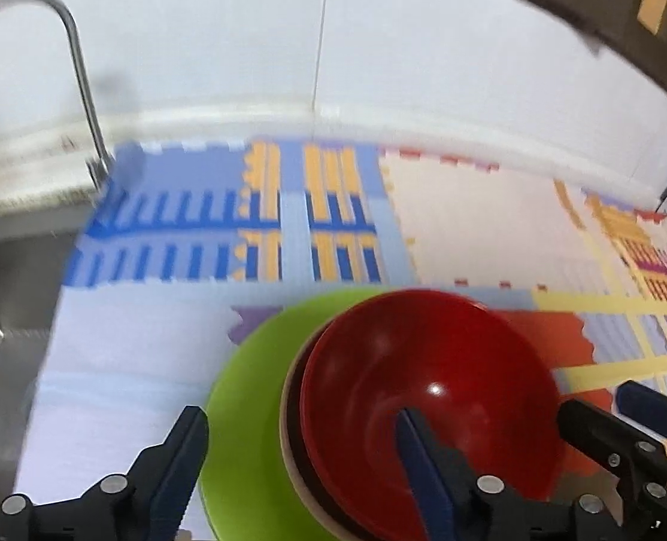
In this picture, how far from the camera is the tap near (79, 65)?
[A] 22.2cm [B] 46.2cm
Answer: A
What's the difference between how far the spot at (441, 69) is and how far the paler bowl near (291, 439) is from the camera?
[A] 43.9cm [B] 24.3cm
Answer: B
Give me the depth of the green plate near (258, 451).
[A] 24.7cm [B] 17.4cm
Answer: B
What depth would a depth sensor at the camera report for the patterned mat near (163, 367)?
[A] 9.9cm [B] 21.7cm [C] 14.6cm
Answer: B
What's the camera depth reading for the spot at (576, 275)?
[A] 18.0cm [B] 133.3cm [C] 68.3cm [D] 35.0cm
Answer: D
